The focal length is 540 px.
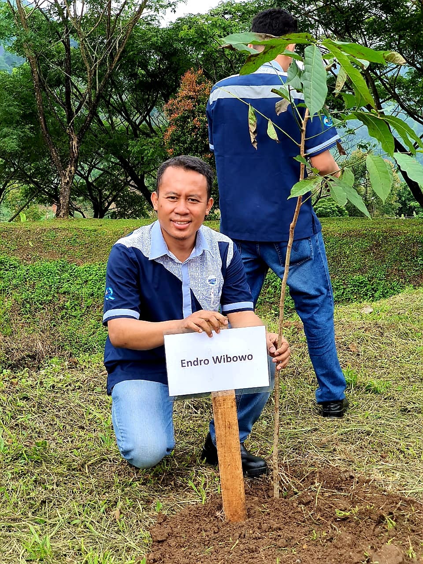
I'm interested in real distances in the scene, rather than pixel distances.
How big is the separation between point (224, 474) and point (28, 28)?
1121 cm

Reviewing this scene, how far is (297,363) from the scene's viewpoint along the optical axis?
11.6 feet

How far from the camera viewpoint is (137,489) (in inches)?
88.5

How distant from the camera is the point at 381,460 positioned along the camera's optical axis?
2.40 metres

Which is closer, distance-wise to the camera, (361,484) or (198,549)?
(198,549)

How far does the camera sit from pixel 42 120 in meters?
11.7

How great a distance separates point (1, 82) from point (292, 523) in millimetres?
13827

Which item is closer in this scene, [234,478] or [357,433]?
[234,478]

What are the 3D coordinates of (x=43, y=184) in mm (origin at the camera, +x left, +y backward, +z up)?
(5333, -17297, 3090)

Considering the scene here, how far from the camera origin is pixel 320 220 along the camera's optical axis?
8.95m

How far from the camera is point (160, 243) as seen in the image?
213cm

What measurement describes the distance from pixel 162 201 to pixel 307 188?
675mm

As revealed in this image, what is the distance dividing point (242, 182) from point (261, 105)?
36 cm

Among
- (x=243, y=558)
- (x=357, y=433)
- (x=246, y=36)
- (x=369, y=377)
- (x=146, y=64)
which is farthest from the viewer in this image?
(x=146, y=64)

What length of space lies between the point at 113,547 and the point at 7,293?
3591 millimetres

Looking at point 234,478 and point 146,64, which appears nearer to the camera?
point 234,478

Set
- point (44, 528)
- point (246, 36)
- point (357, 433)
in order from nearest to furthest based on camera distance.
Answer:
point (246, 36) → point (44, 528) → point (357, 433)

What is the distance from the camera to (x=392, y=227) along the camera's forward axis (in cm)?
743

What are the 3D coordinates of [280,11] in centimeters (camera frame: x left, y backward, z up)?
(-31, -241, 120)

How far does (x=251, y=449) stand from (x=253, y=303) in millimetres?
678

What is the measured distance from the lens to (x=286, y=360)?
199cm

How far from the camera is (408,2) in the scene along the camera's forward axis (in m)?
8.27

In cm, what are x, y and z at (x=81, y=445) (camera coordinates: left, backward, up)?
(62, -261, -79)
